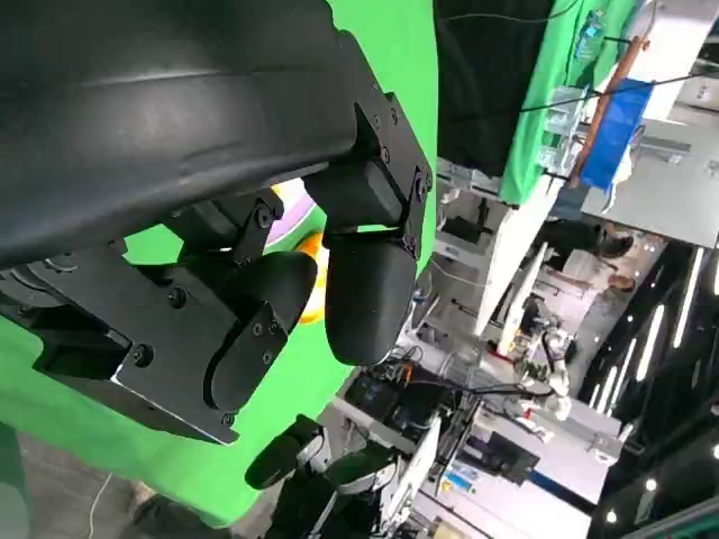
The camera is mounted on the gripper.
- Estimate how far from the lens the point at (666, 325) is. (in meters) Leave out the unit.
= 4.55
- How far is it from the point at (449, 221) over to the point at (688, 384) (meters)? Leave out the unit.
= 2.75
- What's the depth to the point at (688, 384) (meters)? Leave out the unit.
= 3.86
